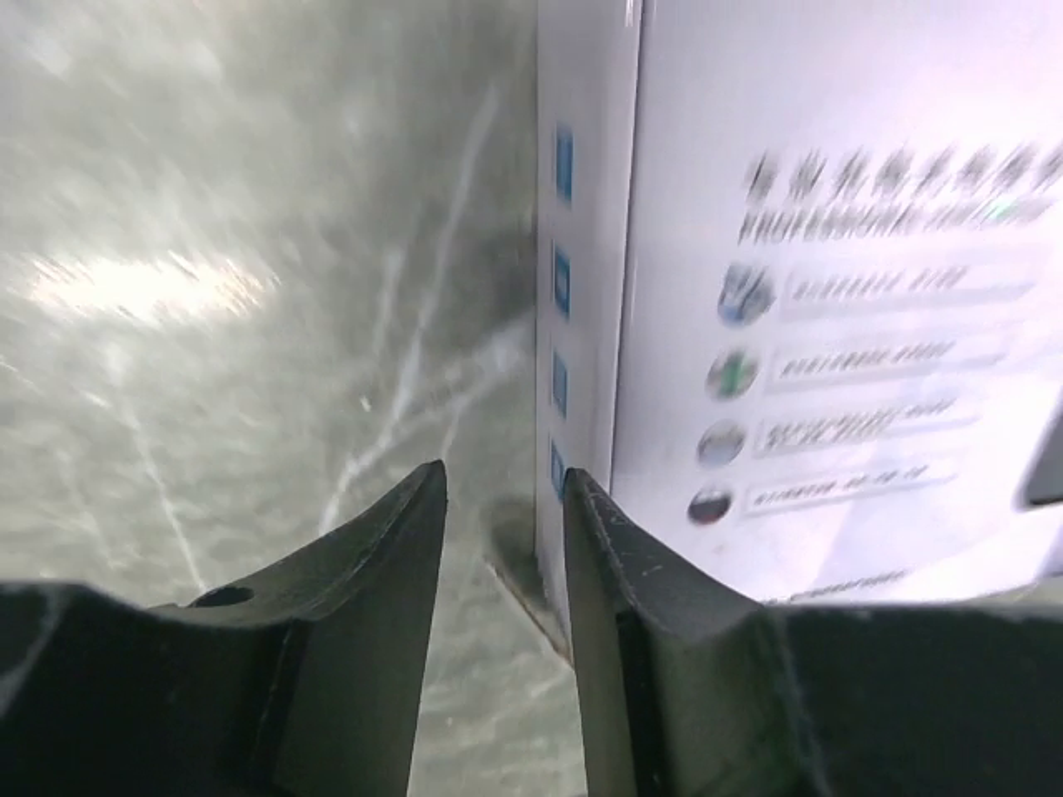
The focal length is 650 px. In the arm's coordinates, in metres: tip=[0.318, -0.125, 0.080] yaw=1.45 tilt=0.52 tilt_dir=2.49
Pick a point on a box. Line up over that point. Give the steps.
Box: at (803, 223)
Spot straight below the gripper: (454, 371)
Error right in the image ≈ 0.069 m
Error up in the image ≈ 0.055 m
Image right, in the arm's axes = (cos(yaw), sin(yaw)) = (cos(1.45), sin(1.45)) = (0.121, 0.993)
Image up, in the arm's axes = (-sin(yaw), cos(yaw)) = (-0.993, 0.121)
Move = error right · image right + error up · image up = 0.069 · (0.121, 0.993) + 0.055 · (-0.993, 0.121) = (-0.046, 0.075) m
Goal = tip + move = (0.318, -0.125) + (-0.046, 0.075) = (0.272, -0.050) m
Distance to move = √((-0.046)² + 0.075²) = 0.088 m
Lined up already (within 0.02 m)? 0.088 ≥ 0.02, so no
